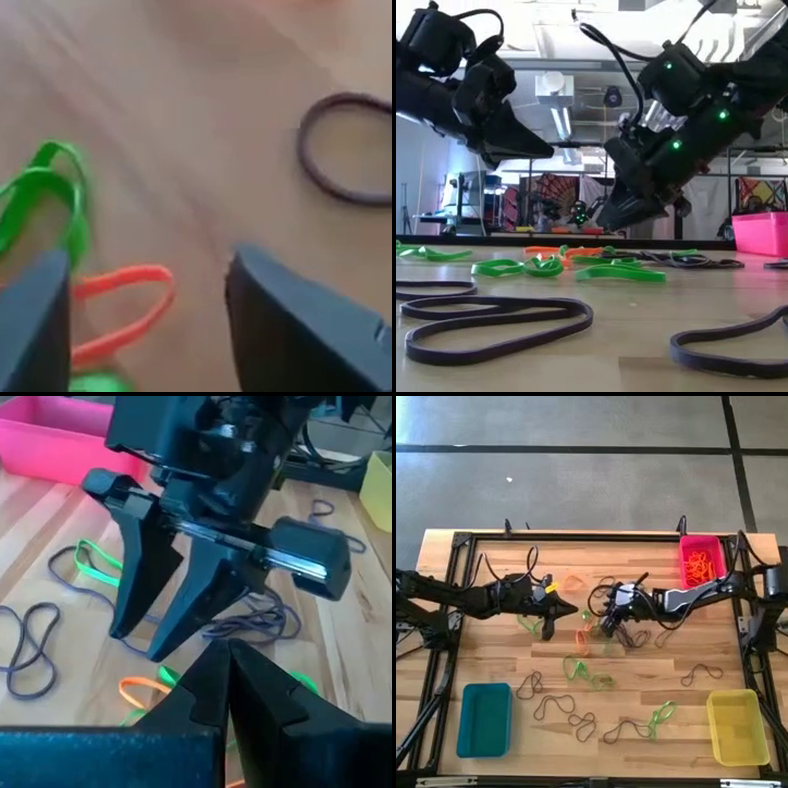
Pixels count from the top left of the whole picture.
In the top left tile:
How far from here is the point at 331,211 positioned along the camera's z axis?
0.517ft

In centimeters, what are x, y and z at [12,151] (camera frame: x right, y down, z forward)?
(-5.2, -1.2, 17.1)

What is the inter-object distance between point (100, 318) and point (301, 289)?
7.1 cm

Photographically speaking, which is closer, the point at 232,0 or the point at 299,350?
the point at 299,350

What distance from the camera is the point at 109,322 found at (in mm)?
148

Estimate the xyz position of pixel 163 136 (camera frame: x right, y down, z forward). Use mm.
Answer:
(-9, -16, 170)

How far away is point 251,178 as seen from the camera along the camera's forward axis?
0.163 metres

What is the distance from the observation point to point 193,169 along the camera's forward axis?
0.541 ft

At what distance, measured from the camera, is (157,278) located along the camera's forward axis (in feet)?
0.500

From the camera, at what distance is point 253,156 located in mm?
165

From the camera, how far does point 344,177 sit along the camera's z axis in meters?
0.161

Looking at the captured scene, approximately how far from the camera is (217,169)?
0.164m

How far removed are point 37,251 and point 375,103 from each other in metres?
0.096

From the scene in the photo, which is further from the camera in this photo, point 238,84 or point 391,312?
point 238,84

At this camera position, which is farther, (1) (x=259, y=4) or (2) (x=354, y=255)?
(1) (x=259, y=4)

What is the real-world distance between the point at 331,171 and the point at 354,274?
0.088ft

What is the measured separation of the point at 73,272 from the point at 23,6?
0.307 feet
